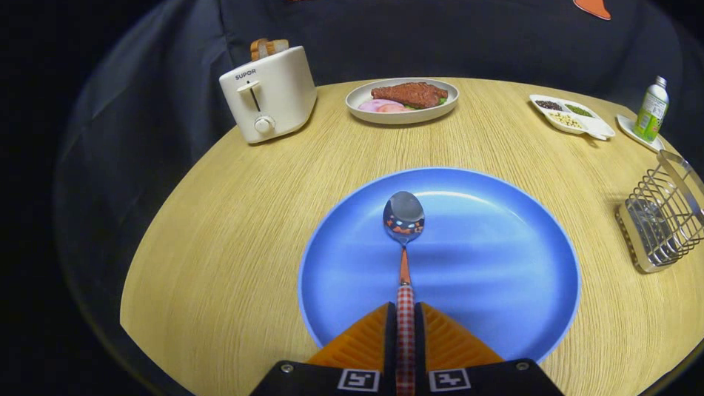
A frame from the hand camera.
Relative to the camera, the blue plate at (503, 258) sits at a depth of 15.4 centimetres.
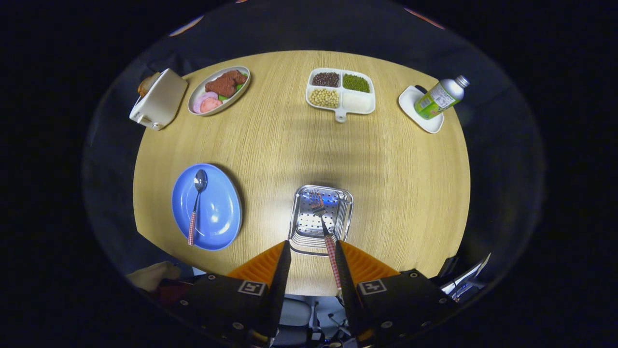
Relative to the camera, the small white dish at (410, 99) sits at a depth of 29.2 centimetres.
